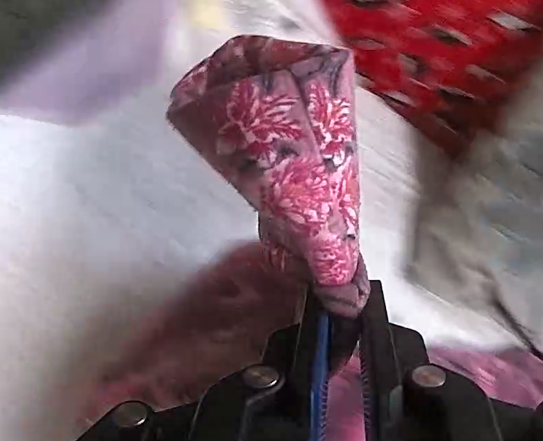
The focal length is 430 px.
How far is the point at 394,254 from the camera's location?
0.978 ft

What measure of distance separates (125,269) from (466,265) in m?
0.220

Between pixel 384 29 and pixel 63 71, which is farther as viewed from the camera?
pixel 384 29

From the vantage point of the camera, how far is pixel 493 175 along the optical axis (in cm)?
27.1

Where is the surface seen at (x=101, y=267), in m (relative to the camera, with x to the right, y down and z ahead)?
(-0.095, 0.027, 0.223)

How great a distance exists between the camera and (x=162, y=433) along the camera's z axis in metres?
0.072

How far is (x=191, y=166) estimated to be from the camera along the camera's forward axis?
0.273 meters

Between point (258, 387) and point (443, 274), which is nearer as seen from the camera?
point (258, 387)

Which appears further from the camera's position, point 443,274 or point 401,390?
point 443,274

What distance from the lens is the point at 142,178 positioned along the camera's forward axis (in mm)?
255

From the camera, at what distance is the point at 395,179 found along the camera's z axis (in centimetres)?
33.1

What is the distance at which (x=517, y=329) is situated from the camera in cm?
27.1

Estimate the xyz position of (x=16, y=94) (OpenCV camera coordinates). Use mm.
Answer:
(-172, -76, 236)

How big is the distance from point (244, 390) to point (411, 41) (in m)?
0.336

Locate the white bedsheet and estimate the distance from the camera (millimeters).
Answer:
[16, 249], 206 millimeters

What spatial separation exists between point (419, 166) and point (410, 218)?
0.189 ft

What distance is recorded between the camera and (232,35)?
1.041 ft

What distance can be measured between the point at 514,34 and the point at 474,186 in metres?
0.140
